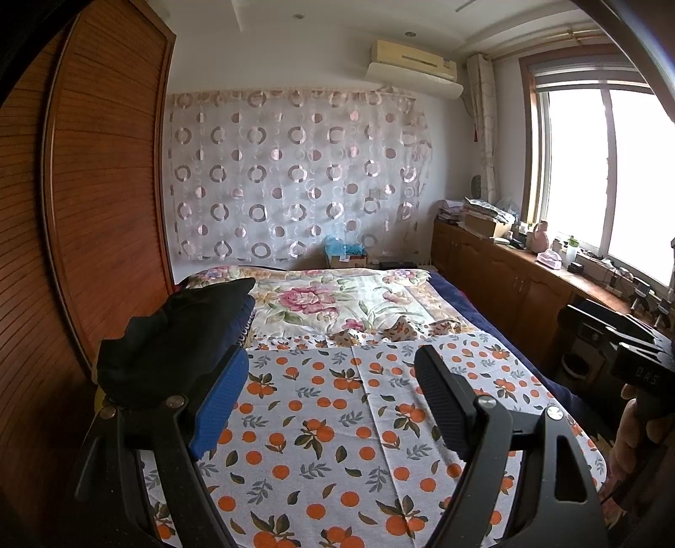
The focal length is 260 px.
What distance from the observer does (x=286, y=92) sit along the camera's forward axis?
1590 mm

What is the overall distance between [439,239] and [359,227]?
2.415 ft

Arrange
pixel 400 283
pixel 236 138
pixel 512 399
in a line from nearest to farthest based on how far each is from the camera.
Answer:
pixel 512 399, pixel 400 283, pixel 236 138

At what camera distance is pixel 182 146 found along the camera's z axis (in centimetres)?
157.7

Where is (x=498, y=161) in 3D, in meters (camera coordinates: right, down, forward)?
(1.446, -1.057, 1.730)

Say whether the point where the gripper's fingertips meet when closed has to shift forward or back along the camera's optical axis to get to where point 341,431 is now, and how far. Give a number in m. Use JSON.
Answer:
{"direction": "forward", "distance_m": 0.156}

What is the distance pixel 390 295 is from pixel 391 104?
1.635m

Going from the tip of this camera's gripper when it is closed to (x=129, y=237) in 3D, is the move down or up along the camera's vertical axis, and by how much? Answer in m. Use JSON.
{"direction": "up", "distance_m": 0.202}

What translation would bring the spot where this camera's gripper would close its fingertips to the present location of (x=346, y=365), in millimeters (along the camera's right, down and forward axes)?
(25, 97, 279)

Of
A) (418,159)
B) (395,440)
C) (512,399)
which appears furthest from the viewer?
(418,159)

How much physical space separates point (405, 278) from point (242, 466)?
1329mm

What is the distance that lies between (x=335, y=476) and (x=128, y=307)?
87.8 cm

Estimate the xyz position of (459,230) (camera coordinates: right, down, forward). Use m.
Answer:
(1.024, -0.428, 1.877)

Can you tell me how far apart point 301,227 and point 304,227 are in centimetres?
2.0

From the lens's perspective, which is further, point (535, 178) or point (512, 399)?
point (535, 178)

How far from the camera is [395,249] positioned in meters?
2.224

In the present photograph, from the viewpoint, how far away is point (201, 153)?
1636 millimetres

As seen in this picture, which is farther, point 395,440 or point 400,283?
point 400,283

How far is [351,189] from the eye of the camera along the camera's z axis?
6.501 ft

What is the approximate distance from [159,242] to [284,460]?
1094mm

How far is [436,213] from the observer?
2.181 meters

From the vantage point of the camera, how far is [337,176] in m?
1.924

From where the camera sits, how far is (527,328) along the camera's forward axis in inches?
49.63

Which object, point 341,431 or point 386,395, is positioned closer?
point 341,431

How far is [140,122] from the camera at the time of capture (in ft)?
2.106

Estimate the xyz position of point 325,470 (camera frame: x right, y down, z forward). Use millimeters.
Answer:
(-6, 205, 233)

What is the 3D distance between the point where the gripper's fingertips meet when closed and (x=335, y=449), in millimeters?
205
